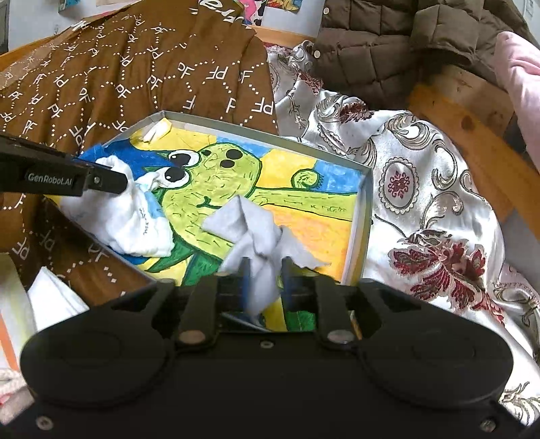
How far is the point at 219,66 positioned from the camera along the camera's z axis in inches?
13.66

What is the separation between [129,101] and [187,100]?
0.329 ft

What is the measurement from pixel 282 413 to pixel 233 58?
452mm

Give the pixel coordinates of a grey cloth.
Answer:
(249, 226)

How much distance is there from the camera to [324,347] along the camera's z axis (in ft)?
0.183

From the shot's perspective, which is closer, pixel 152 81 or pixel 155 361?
pixel 155 361

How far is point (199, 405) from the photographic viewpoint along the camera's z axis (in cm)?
3.6

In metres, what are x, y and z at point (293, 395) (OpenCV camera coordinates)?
(0.004, 0.034, 0.040)

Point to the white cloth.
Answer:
[134,226]

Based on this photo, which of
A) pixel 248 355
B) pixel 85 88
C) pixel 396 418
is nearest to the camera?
pixel 396 418

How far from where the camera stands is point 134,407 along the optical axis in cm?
3.3

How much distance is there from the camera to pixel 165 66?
1.097 ft

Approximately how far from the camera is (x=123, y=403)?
3.3cm

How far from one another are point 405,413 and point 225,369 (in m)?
0.039

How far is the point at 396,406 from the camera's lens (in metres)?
0.033

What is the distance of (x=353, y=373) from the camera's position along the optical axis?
4.5 centimetres

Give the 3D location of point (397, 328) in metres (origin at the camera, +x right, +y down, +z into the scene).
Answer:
(0.033, 0.029, 0.057)

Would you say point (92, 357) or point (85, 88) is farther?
point (85, 88)

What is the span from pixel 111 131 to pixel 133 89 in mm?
81
